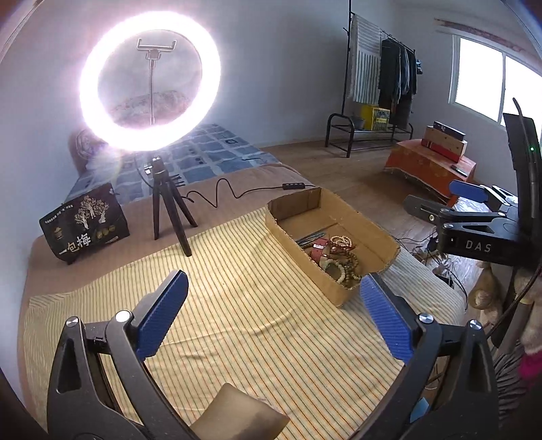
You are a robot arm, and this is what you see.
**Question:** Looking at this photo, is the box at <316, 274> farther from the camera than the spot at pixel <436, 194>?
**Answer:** no

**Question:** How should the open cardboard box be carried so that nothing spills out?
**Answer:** Keep it level, supporting the bottom

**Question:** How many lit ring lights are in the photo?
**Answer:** There is one lit ring light.

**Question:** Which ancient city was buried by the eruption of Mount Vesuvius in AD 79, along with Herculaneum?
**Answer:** Pompeii was buried by that eruption.

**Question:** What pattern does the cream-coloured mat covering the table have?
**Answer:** Thin stripes

